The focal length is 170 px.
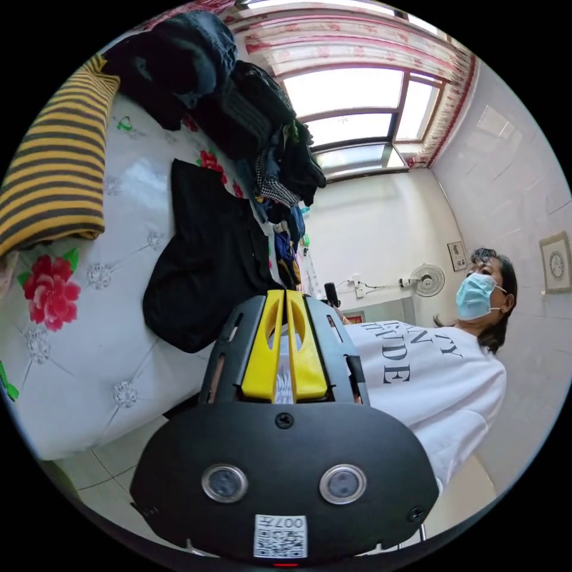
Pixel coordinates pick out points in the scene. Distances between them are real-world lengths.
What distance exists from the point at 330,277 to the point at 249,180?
1.869m

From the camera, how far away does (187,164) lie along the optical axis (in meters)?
0.306

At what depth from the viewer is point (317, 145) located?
5.800 feet

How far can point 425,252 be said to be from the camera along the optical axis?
183.9 centimetres

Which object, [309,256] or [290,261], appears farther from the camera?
[309,256]

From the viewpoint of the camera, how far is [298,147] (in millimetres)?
508

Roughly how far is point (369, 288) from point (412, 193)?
5.244 ft

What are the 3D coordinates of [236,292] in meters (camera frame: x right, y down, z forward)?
(-0.148, 0.006, 0.460)

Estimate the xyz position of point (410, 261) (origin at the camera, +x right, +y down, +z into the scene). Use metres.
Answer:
(1.684, -0.406, 1.928)

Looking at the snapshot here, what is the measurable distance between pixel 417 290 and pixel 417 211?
1.162m

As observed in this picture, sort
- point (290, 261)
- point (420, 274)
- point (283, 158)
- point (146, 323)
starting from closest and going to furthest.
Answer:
point (146, 323) → point (283, 158) → point (290, 261) → point (420, 274)

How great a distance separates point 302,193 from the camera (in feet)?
2.489

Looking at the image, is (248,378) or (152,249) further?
(152,249)

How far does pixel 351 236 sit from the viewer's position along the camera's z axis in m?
2.225

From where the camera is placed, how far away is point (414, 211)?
72.81 inches

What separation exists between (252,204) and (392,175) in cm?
244.5

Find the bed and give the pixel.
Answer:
(89,357)

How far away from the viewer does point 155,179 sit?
22.9 cm
